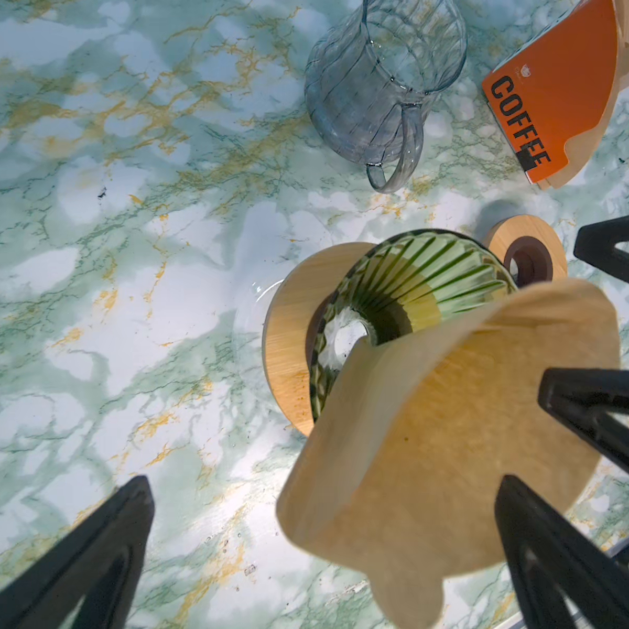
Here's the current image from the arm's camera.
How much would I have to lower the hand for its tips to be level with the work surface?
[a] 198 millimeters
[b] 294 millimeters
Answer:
a
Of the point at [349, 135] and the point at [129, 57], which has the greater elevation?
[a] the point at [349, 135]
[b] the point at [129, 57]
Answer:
a
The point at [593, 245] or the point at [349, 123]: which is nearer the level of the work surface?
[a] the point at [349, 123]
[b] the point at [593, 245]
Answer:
a
